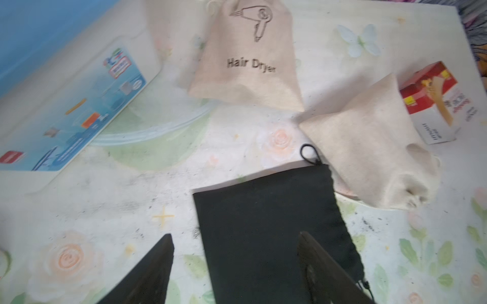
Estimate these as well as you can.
Scanning the photo from the right edge inward, does the black cloth drawstring pouch seen at (254, 215) show up earlier than the beige pouch seen at (367, 139)?
No
If the black cloth drawstring pouch seen at (254, 215) stays put and the beige pouch seen at (367, 139) is nudged so they separate, which way is the beige pouch seen at (367, 139) nudged, right or left, as the camera sees it?
Right
